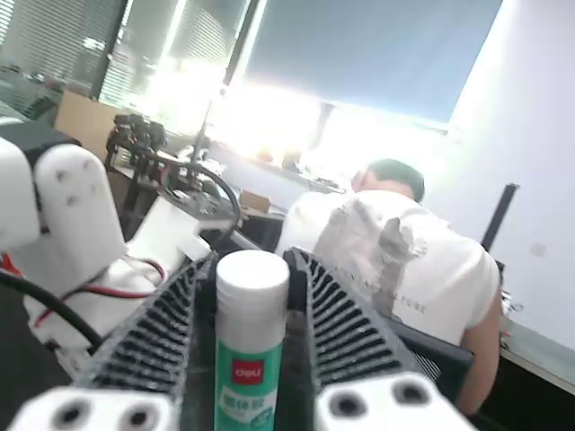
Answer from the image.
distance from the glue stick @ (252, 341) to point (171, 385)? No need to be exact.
Close to 40 millimetres.
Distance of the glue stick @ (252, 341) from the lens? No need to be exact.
Its depth is about 123 millimetres.
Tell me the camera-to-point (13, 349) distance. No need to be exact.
About 426 millimetres.
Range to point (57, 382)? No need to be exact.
Close to 407 millimetres.
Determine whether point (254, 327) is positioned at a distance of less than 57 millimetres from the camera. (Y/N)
N
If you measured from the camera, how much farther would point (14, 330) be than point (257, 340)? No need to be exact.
Depth difference is 329 millimetres.
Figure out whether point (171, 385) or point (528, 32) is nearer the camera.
Pretty sure it's point (171, 385).
